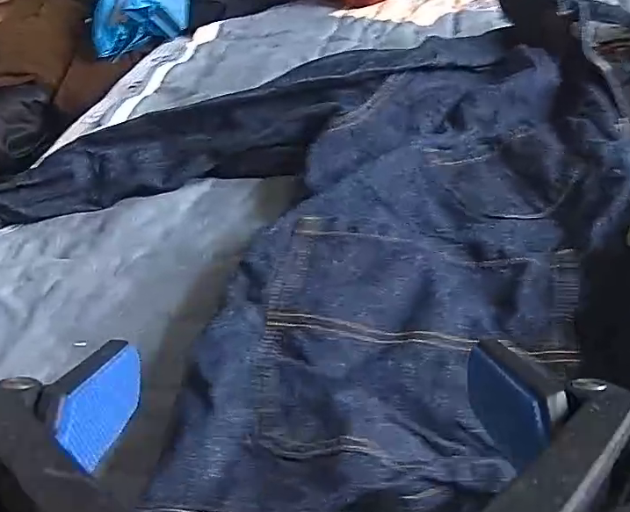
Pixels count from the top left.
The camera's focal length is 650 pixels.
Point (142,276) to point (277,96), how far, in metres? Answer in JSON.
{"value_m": 0.181}
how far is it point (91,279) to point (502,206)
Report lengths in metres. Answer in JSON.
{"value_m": 0.294}
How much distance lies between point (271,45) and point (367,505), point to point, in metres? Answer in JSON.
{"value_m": 0.658}
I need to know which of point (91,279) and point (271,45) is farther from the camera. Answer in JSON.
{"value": "point (271,45)"}
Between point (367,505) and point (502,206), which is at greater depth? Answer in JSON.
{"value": "point (502,206)"}
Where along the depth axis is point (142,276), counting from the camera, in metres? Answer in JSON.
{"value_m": 0.456}
